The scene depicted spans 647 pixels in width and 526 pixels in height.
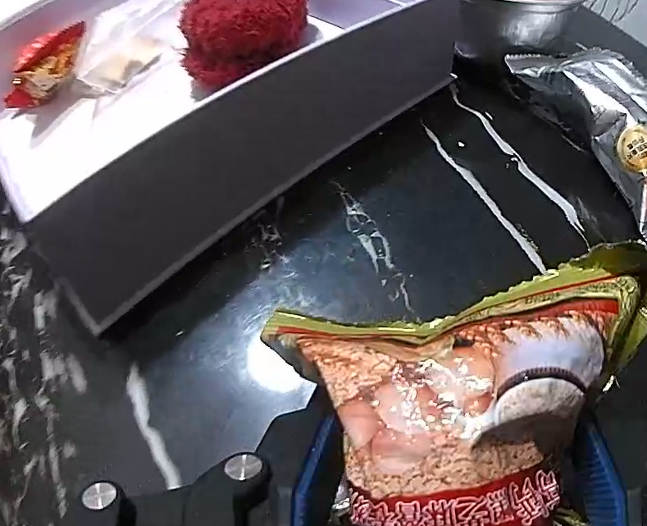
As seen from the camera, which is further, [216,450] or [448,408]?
[216,450]

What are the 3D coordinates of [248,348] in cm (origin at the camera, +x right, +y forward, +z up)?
(-2.7, 17.2, -2.9)

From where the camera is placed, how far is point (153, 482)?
0.14 metres

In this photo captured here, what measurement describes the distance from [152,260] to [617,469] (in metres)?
0.17

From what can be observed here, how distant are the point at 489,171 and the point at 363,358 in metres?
0.15

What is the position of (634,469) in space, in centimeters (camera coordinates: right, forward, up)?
(5.1, 6.9, -3.7)

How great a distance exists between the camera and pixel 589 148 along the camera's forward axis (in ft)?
0.72

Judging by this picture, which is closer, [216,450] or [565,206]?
[216,450]

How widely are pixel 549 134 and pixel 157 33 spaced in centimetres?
26.7

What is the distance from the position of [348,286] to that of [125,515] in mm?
122

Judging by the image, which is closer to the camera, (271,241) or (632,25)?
(271,241)

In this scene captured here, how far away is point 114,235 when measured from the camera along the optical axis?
0.540 ft

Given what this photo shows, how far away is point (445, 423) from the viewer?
0.07 metres

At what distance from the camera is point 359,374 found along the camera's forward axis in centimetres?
8.6

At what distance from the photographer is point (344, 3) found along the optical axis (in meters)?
0.29

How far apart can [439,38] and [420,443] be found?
217 millimetres

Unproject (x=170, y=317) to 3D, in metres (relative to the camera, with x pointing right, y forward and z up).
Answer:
(-0.058, 0.183, -0.020)

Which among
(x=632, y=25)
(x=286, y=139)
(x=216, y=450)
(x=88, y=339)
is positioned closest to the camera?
(x=216, y=450)

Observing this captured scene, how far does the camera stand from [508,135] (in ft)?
0.75

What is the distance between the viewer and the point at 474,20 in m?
0.23

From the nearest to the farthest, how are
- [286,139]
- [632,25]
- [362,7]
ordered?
[286,139] → [362,7] → [632,25]

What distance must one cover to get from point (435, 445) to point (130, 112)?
0.841 feet

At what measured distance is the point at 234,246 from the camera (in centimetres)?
20.1
